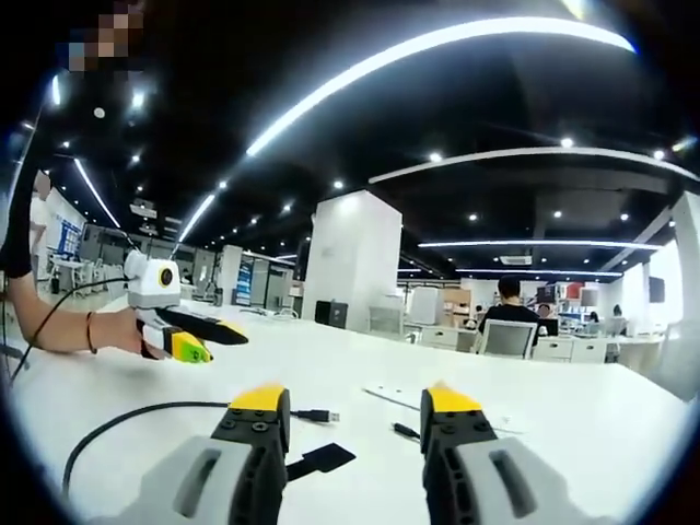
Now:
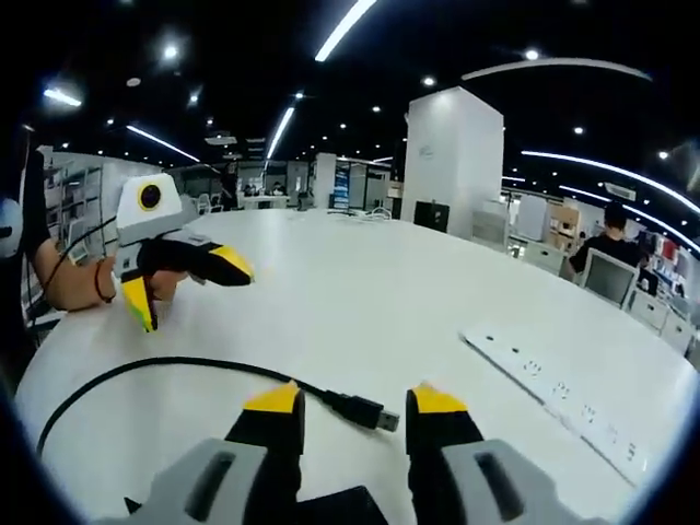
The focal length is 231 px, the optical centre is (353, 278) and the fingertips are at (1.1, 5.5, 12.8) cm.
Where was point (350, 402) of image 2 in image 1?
[307, 412]
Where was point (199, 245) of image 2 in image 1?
[203, 318]
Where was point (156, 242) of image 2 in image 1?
[165, 311]
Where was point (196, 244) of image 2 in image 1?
[200, 317]
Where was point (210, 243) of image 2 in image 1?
[210, 318]
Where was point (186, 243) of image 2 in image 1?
[191, 315]
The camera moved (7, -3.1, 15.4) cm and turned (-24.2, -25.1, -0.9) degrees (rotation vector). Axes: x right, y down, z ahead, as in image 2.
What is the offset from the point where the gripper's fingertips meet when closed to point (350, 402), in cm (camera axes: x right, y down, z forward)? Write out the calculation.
Match in image 1: (307, 412)
Lens distortion: too large to triangulate
Depth by eye: about 13.0 cm
Right of the camera: about -0.2 cm
Down from the camera: about 7.7 cm
From the fingertips = (right, down, depth) - fingertips = (-0.2, 7.7, 13.0) - (1.1, 5.5, 12.8) = (-1.3, 2.2, 0.2) cm
Between the fingers? no
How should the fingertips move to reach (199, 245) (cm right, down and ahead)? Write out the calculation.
Match in image 1: (203, 318)
Lens distortion: noticeable, but triangulation still works here
With the camera's turn undone = (203, 318) rotated by (24.2, 25.1, 0.9) degrees = (321, 217)
Parallax in x = 321 - 199 = 122 px
Pixels from centre = 321 - 353 = -32 px
Depth = (focal length * move right - pixels from centre * move ahead) / parallax = (231 * 7 - (-32) * 15.4) / 122 = (1617 - (-492.8)) / 122 = 2109.8 / 122 = 17.3 cm
Right of the camera: about -13.9 cm
Down from the camera: about -3.0 cm
From the fingertips = (right, down, depth) - fingertips = (-13.9, -3.0, 17.3) - (1.1, 5.5, 12.8) = (-15.0, -8.5, 4.5) cm
Between the fingers? no
